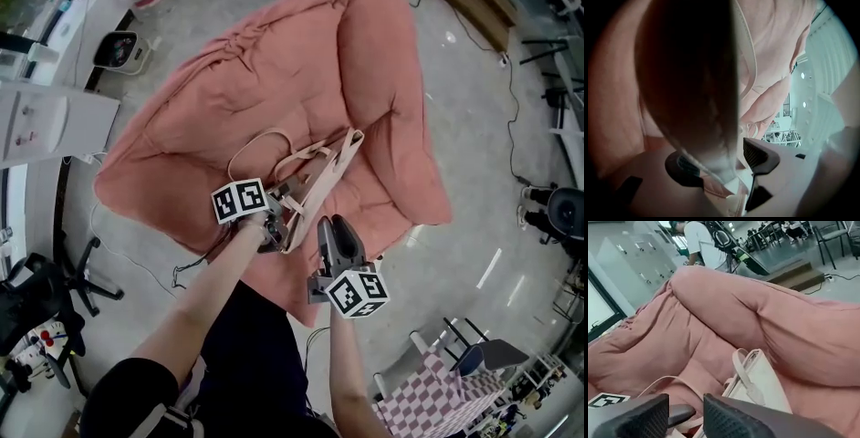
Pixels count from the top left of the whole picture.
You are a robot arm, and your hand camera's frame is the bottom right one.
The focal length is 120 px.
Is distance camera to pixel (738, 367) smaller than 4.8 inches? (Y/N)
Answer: N
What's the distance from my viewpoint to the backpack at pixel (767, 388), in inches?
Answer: Around 11.2 inches
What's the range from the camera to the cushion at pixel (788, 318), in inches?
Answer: Around 12.6 inches
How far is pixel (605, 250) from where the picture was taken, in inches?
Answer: Around 35.8 inches
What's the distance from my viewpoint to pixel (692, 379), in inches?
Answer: Around 12.7 inches
